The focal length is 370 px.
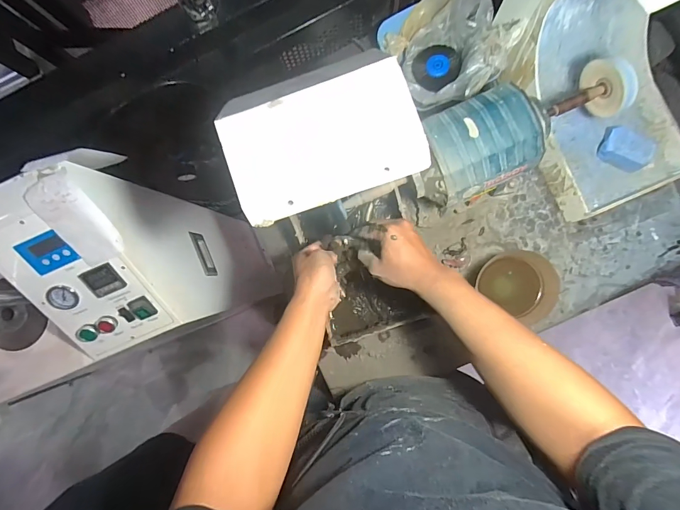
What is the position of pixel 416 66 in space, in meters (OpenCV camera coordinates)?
(0.137, -0.336, 0.653)

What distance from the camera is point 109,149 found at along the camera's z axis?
0.639 metres

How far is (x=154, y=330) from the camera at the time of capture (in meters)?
0.647

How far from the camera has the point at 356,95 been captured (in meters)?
0.357

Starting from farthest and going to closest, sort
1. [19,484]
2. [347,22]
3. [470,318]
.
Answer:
[19,484]
[347,22]
[470,318]

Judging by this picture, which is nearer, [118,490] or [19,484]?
[118,490]

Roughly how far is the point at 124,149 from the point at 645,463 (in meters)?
0.806

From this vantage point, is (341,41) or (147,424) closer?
(341,41)

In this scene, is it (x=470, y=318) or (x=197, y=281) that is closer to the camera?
(x=470, y=318)

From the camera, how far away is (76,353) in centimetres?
66.5

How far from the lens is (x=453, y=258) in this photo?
661 millimetres

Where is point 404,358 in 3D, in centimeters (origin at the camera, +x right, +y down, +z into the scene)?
(11.7, 18.9, 66.4)

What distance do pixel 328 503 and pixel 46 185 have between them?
1.798ft

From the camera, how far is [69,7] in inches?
57.81

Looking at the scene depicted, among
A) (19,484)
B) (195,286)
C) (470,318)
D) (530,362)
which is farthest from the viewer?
(19,484)

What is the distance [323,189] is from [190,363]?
52.30 inches

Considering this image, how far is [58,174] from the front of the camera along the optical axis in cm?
51.4

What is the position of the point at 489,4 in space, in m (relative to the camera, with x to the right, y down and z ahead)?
(0.237, -0.398, 0.581)

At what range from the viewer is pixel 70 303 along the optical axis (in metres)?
0.596

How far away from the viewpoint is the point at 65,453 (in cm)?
143.3

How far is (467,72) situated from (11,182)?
690 millimetres

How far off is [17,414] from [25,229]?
4.324 ft

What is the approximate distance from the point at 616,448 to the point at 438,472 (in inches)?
5.89
